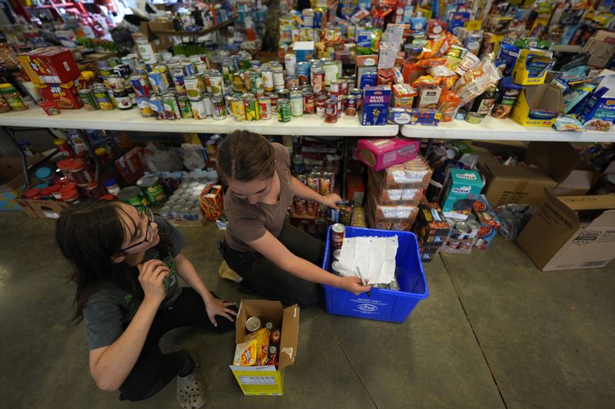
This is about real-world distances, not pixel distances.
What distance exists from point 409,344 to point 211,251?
5.02 ft

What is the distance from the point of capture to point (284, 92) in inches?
69.6

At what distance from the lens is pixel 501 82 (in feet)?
5.71

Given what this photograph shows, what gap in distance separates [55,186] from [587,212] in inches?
162

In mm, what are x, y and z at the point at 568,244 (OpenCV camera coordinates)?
(1662, 255, 1736)

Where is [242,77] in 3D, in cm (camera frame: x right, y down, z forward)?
(-45, -87, 187)

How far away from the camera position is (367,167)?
7.88 feet

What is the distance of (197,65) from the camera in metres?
1.96

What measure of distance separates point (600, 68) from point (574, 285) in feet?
4.95

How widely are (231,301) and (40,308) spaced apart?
126cm

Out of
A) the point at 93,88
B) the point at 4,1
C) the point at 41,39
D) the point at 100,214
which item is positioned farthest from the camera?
the point at 4,1

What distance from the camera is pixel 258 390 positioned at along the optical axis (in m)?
1.35

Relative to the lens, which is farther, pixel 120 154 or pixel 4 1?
pixel 4 1

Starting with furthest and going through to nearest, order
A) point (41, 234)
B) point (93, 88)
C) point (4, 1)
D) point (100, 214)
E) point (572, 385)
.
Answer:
point (4, 1)
point (41, 234)
point (93, 88)
point (572, 385)
point (100, 214)

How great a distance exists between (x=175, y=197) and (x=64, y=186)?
926 millimetres

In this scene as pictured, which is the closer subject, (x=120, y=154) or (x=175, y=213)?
(x=175, y=213)

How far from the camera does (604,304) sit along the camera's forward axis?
5.71 ft

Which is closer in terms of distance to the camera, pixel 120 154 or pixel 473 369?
pixel 473 369

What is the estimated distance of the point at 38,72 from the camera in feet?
5.97

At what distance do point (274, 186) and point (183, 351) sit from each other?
937mm

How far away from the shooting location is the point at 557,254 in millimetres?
1811

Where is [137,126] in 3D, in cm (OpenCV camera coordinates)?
(-112, -52, 180)

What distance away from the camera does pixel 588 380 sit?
1421mm
